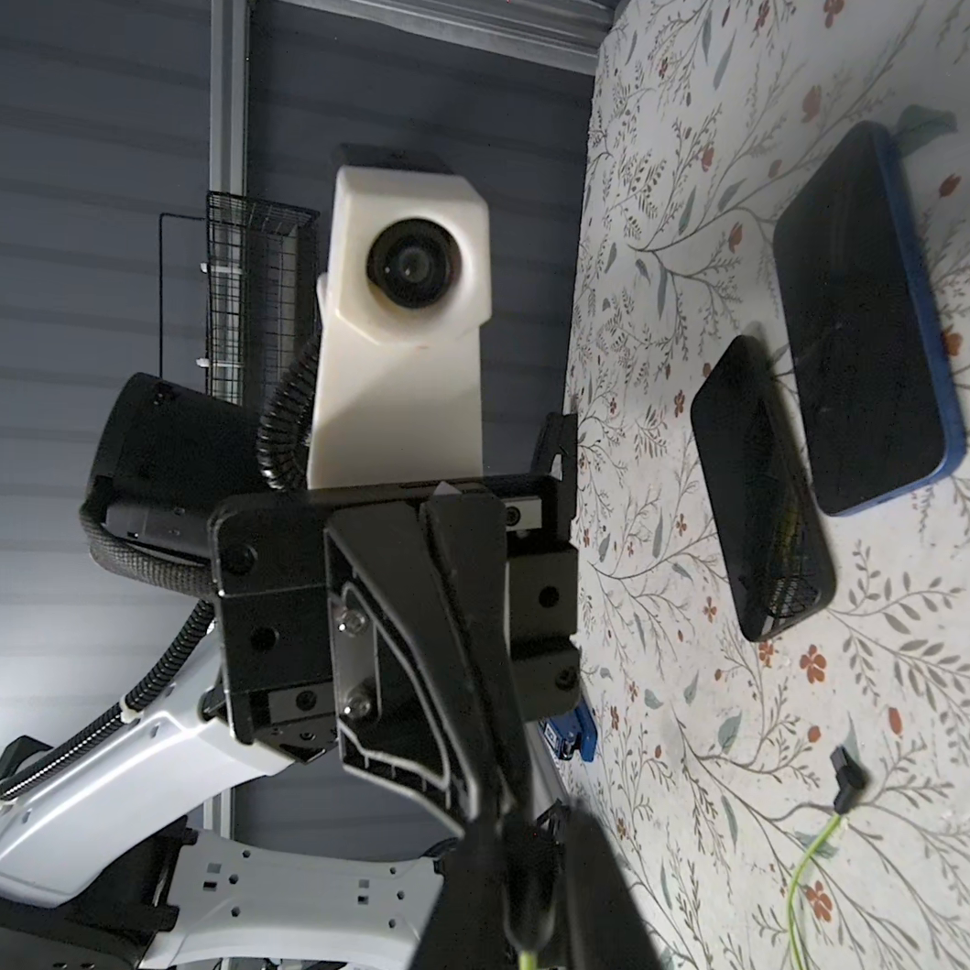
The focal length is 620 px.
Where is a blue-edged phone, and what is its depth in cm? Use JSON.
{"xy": [855, 291], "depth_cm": 25.7}
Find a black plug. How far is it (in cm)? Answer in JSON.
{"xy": [850, 779], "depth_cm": 25.1}
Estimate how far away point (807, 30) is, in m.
0.308
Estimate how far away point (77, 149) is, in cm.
60.4
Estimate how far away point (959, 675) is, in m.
0.212
